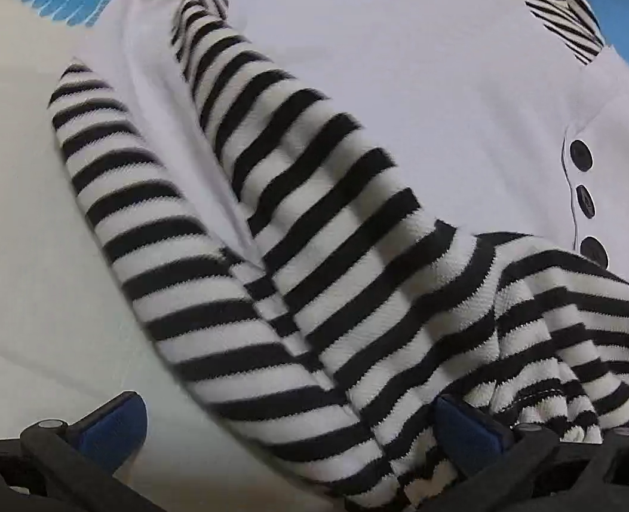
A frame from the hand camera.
the spot at pixel (544, 471) depth from viewpoint	77 mm
the spot at pixel (521, 222) depth from viewpoint	229 mm
the spot at pixel (512, 174) depth from viewpoint	245 mm
the spot at pixel (30, 43) depth from viewpoint	220 mm
the spot at pixel (94, 492) depth from viewpoint	63 mm
